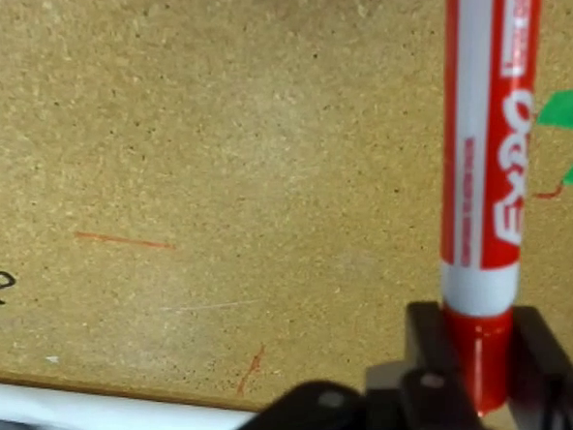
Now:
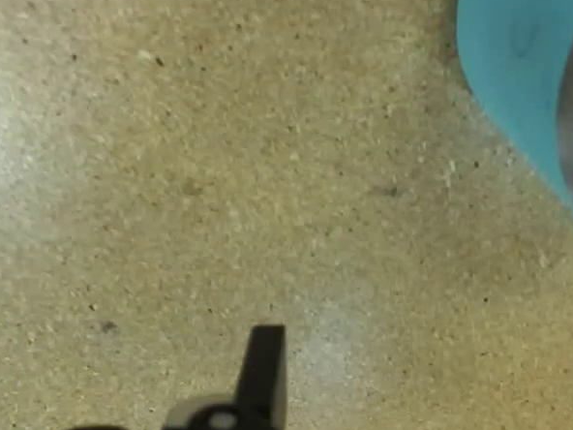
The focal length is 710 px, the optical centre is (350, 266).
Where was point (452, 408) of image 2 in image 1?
[309, 161]
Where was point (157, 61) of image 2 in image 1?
out of view
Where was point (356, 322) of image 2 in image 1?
[199, 94]
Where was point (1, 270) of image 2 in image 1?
out of view
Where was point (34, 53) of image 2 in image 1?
out of view
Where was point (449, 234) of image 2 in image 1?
out of view
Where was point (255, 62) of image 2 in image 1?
out of view
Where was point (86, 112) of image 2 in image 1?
out of view
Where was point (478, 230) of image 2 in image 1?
out of view
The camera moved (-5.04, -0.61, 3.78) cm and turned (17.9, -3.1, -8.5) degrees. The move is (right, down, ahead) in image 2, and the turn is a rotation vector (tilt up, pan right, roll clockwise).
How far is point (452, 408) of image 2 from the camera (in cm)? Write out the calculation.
Same point in image 1: (309, 161)
Lens distortion: small
Without the rotation = (309, 161) rotated by (-17.9, 3.1, 8.5) degrees = (347, 382)
Disparity in x = 347 - 452 = -105 px
Pixels from centre = 347 - 350 = -3 px
Depth = (focal length * move right - pixels from centre * move ahead) / disparity = (710 * (-5.04) - (-3) * 3.78) / (-105) = (-3578.4 - (-11.34)) / (-105) = -3567.06 / (-105) = 34.0 cm
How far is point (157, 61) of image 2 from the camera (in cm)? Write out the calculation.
Same point in image 1: out of view, so can't triangulate
Depth: about 24.3 cm
